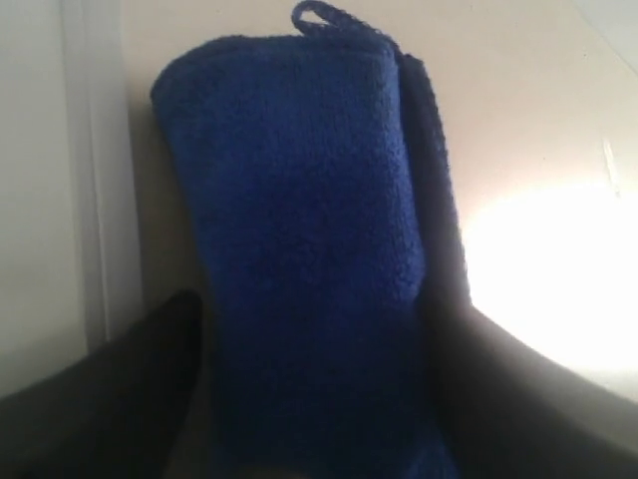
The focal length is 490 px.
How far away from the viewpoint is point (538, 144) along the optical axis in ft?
1.22

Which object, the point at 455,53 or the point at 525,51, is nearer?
the point at 455,53

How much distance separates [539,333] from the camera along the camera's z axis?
1.001ft

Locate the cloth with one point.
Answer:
(298, 230)

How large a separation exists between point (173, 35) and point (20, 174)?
0.211ft

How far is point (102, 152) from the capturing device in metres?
0.13

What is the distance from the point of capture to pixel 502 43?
361 mm

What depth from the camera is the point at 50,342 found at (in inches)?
4.33

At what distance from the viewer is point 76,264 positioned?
0.12 m

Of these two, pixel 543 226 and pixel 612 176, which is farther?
pixel 612 176

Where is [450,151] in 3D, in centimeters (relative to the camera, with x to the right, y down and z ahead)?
(7.3, -3.6, 27.0)

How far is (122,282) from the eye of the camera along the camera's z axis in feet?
0.41

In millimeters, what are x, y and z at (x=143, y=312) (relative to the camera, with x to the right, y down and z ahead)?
(-45, 24, 126)

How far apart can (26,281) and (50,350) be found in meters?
0.02

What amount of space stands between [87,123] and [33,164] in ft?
0.06

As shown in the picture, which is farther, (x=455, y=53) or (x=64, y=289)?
(x=455, y=53)

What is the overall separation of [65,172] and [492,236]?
0.23m

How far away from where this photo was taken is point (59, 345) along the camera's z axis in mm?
111
